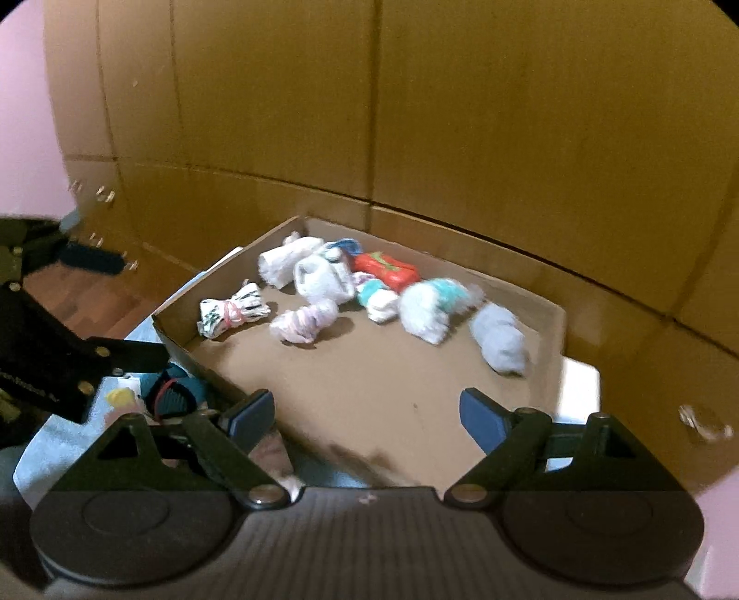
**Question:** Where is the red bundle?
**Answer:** In the cardboard box, near its back edge

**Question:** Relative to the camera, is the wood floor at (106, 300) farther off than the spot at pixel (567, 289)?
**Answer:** yep

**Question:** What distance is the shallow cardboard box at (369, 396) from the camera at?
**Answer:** 255 mm

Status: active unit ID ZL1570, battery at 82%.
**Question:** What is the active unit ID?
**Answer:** The active unit ID is ZL1570.

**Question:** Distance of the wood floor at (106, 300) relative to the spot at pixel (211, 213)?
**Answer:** 1075 mm

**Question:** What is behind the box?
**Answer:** Brown wooden cabinet panels

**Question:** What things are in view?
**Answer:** Rolled cloth bundles, a cardboard box, wooden cabinets, black gripper parts

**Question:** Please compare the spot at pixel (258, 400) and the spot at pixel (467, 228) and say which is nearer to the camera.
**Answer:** the spot at pixel (258, 400)

